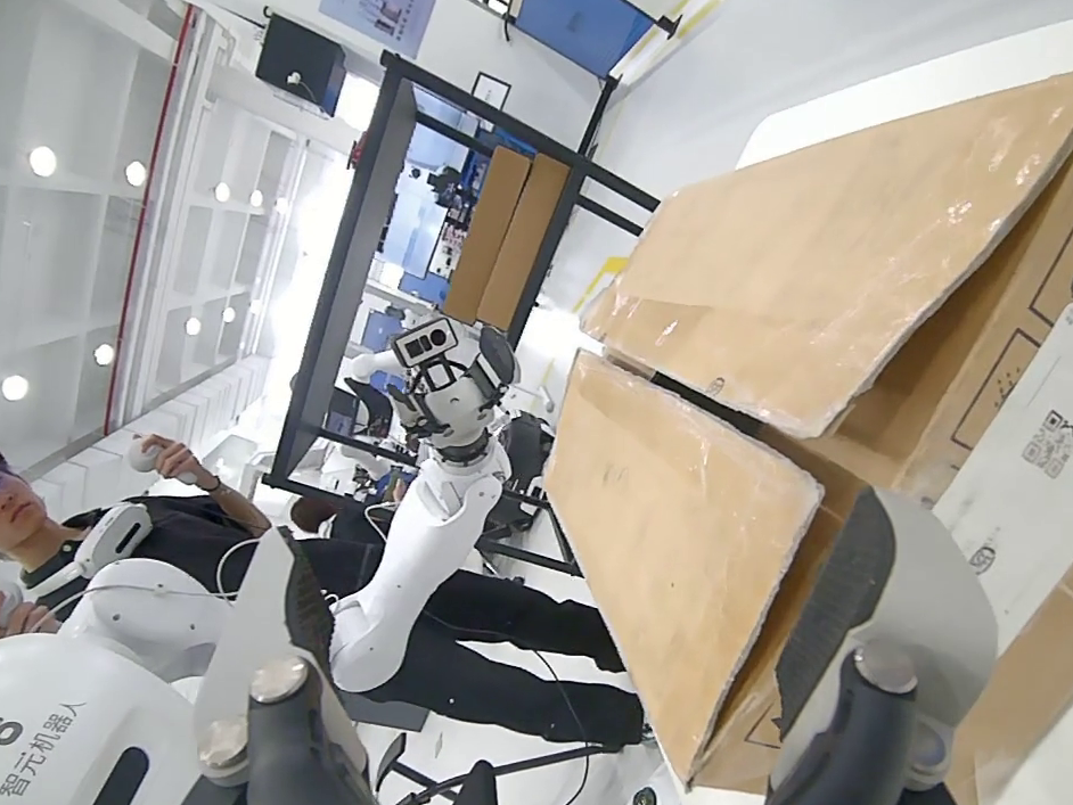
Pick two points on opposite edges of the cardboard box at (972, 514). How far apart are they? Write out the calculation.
Actual size ≈ 27.0 cm
Opposite edges: (806, 149), (1062, 711)
Size in the image = √((1062 − 806)² + (711 − 149)²) = 618 px
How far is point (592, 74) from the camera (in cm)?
387.0
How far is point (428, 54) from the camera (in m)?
3.473
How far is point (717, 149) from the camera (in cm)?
218.3
